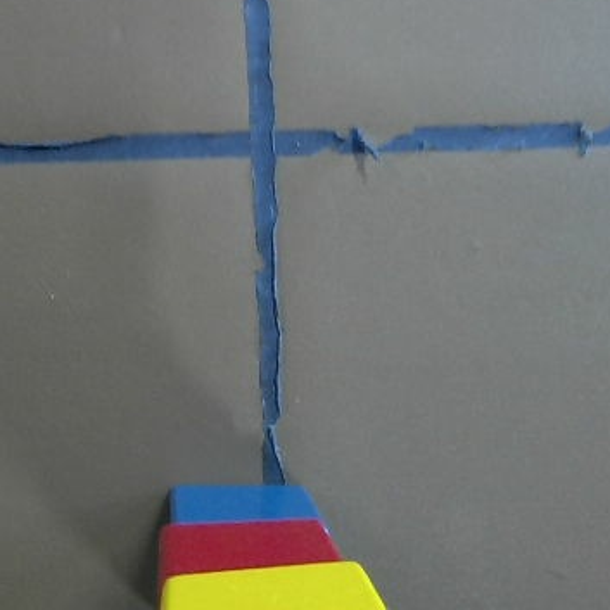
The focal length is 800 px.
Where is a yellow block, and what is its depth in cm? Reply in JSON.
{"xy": [339, 584], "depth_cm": 21.8}
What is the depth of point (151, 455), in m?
0.299
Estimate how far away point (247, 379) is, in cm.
30.3
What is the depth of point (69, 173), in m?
0.304
